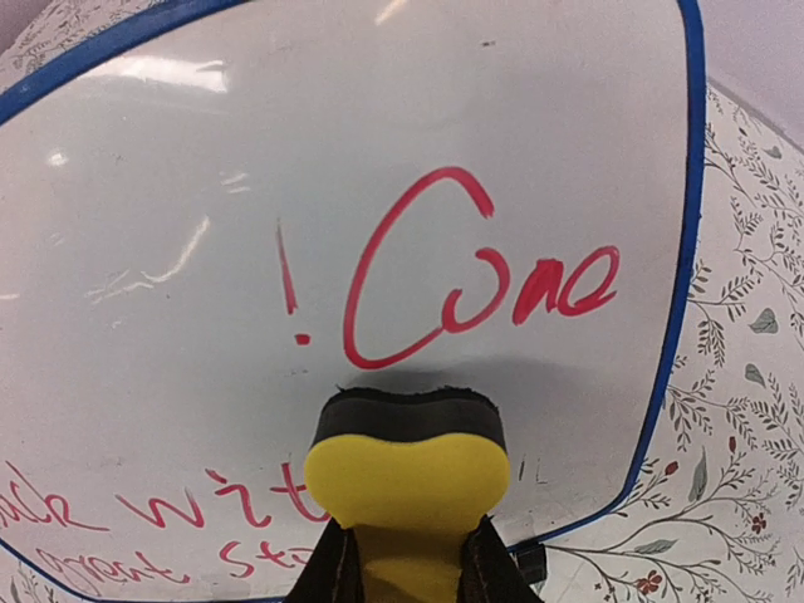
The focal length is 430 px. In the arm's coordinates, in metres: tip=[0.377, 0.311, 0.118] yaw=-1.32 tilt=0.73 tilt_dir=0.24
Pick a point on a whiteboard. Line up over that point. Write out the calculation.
Whiteboard: pixel (285, 201)
Where the gripper would land: (409, 518)
Offset right in the image ≈ -0.022 m
Offset up in the image ≈ 0.063 m
Image right, in the arm's axes = (cos(yaw), sin(yaw)) = (cos(-1.32), sin(-1.32)) = (0.248, -0.969)
Image up, in the arm's axes = (-sin(yaw), cos(yaw)) = (0.969, 0.248)
Move = offset right * image right + offset up * image up = -0.022 * (0.248, -0.969) + 0.063 * (0.969, 0.248) = (0.056, 0.037) m
Goal = tip + move = (0.377, 0.311) + (0.056, 0.037) = (0.433, 0.348) m
Length of the move = sqrt(0.056^2 + 0.037^2) = 0.067 m
Lined up already (within 0.02 m)? 0.067 >= 0.02, so no
